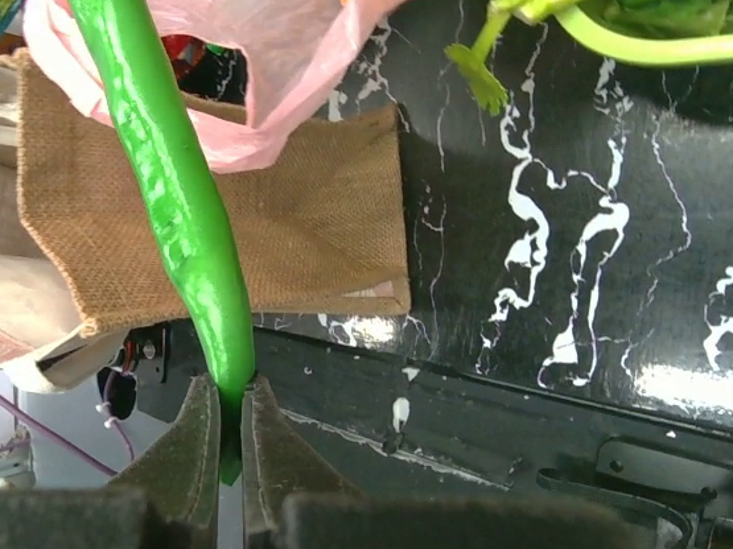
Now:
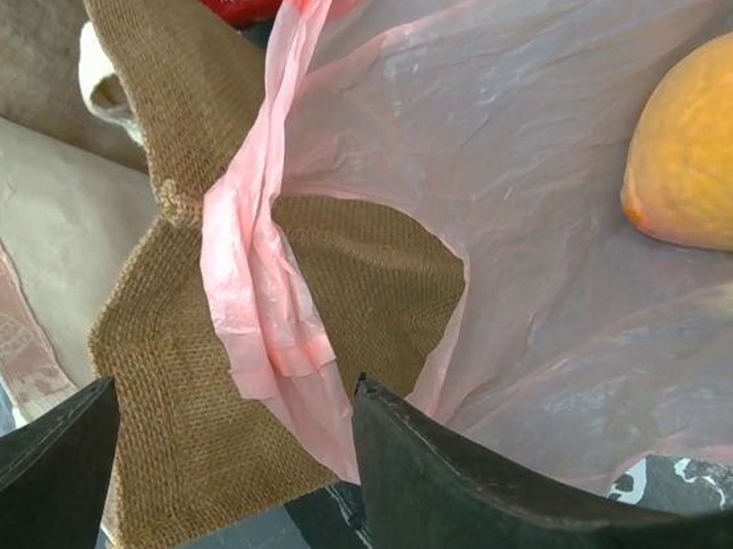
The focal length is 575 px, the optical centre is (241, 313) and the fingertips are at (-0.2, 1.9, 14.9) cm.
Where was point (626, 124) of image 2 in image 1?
out of view
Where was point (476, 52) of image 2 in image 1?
out of view
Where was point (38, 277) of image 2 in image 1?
[11, 319]
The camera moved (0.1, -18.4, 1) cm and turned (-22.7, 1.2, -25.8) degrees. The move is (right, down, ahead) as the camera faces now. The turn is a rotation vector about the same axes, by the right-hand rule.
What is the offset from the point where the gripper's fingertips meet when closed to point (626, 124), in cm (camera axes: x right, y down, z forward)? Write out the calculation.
Same point in image 1: out of view, so can't triangulate
Depth ≈ 21.1 cm
Right of the camera ≈ 14.3 cm
Down from the camera ≈ -7.0 cm
From the fingertips = (right, down, depth) - fingertips = (14.3, -7.0, 21.1) - (-0.2, 1.9, 14.9) = (14.5, -8.9, 6.2) cm
Between the fingers? no
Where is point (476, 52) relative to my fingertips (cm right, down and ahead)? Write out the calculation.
Same point in image 1: out of view, so can't triangulate
Depth ≈ 18.9 cm
Right of the camera = (x - centre x) × depth / focal length = (476 - 241) × 18.9 / 575 = 7.7 cm
Down from the camera = (y - centre y) × depth / focal length = (52 - 313) × 18.9 / 575 = -8.6 cm
From the fingertips = (right, down, depth) - fingertips = (7.7, -8.6, 18.9) - (-0.2, 1.9, 14.9) = (7.9, -10.5, 4.0) cm
Between the fingers? no
